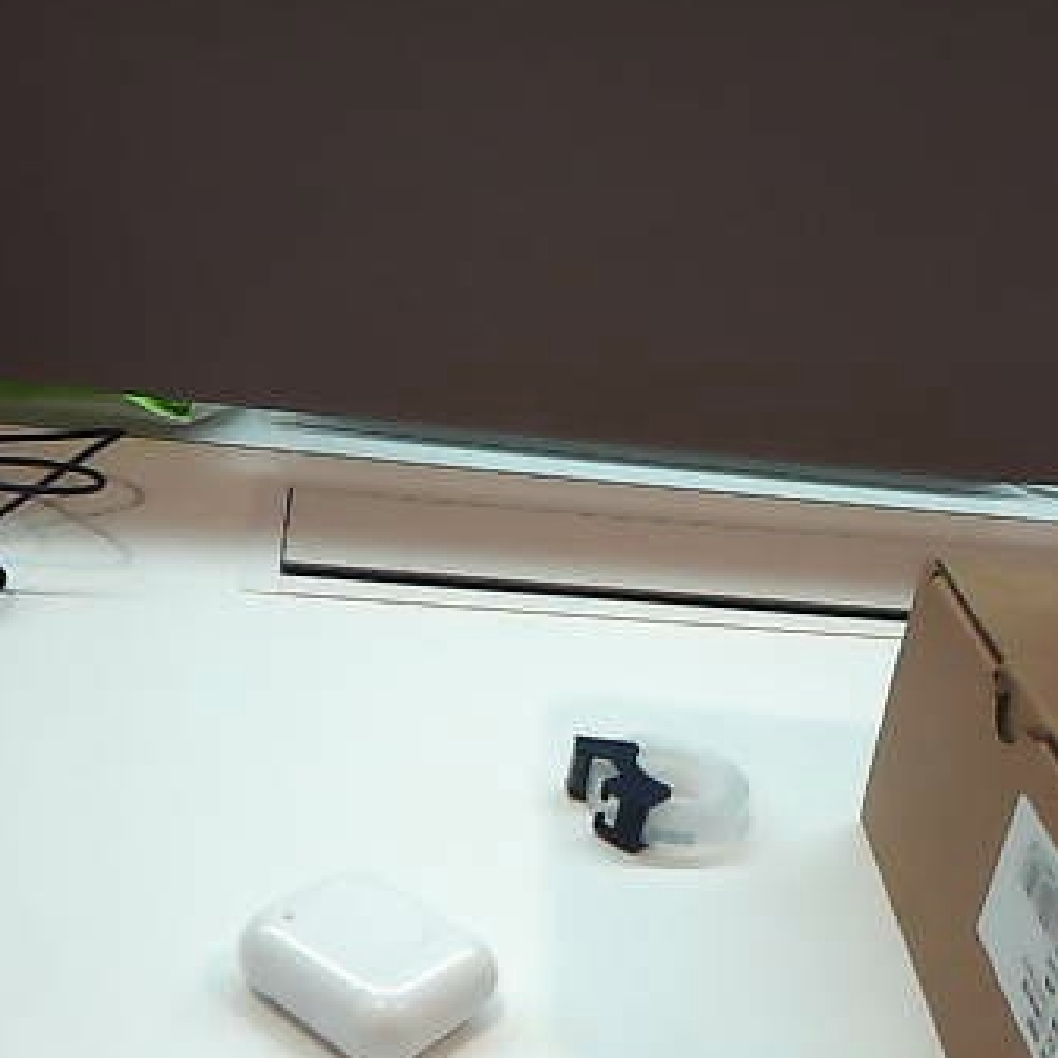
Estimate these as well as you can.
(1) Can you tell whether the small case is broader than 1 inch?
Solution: yes
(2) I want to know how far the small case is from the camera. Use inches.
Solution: 12.7 inches
